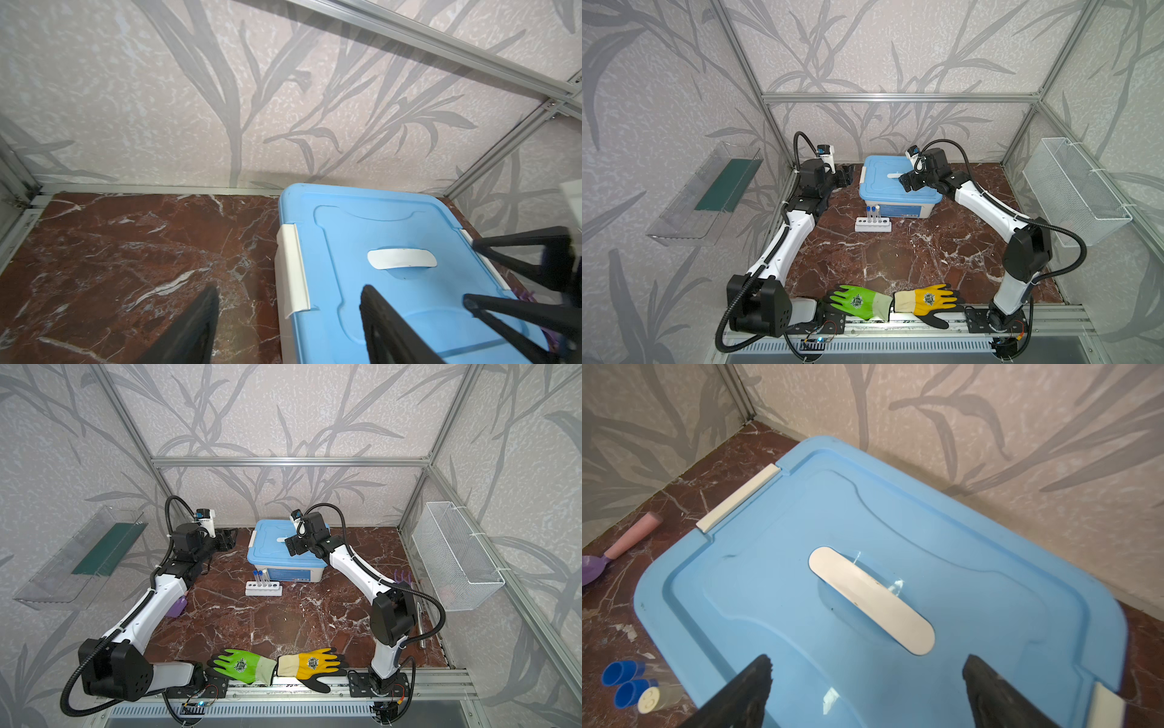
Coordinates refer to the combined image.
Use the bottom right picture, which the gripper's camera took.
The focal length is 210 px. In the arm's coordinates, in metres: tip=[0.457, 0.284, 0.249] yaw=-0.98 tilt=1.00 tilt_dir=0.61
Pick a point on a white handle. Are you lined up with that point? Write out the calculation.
White handle: at (870, 598)
Going straight down, the gripper lands at: (865, 668)
Error right in the picture ≈ 0.004 m
Error up in the picture ≈ 0.043 m
Picture right, in the arm's axes = (cos(yaw), sin(yaw)) = (cos(-0.98), sin(-0.98)) = (0.557, -0.830)
Picture up, in the arm's axes = (-sin(yaw), cos(yaw)) = (0.830, 0.557)
Move = error right · picture right + error up · picture up = 0.004 · (0.557, -0.830) + 0.043 · (0.830, 0.557) = (0.038, 0.021) m
New position = tip + move = (0.457, 0.284) + (0.038, 0.021) = (0.495, 0.305) m
Length of the move = √(0.038² + 0.021²) = 0.043 m
Lined up (within 0.02 m)? 0.043 ≥ 0.02, so no
